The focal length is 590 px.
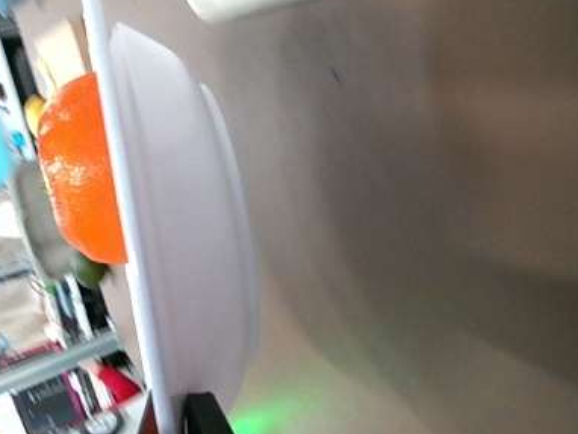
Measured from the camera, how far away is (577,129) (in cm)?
17.0

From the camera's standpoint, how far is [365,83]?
24.3 centimetres

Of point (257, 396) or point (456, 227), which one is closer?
point (456, 227)

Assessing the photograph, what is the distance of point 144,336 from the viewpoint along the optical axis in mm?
137

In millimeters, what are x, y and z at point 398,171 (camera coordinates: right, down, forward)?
(44, -19, 243)

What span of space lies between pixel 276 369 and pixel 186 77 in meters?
0.31

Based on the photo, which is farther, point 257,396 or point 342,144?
point 257,396

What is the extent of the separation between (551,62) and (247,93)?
0.645 feet

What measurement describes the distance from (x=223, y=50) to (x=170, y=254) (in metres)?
0.24

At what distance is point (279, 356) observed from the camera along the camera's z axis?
42.4 cm

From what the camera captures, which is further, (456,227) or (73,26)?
(73,26)

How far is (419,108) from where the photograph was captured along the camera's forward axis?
0.22 m

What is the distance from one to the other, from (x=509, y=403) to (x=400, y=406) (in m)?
0.08

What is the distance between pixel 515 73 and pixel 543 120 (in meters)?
0.02

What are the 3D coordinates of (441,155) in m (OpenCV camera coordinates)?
(0.055, -0.023, 0.220)

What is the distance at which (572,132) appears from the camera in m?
0.17

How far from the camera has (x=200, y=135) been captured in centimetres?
15.9

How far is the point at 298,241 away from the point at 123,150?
0.701 feet

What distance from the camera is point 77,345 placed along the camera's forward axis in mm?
1400

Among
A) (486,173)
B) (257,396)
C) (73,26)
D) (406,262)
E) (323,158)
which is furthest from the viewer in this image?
(73,26)

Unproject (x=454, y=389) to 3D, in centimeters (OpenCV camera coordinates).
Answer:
(7.0, 7.3, 25.8)

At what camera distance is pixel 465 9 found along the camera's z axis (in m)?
0.19

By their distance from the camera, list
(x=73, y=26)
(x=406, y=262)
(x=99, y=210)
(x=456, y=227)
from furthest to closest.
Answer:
(x=73, y=26) > (x=406, y=262) > (x=456, y=227) > (x=99, y=210)
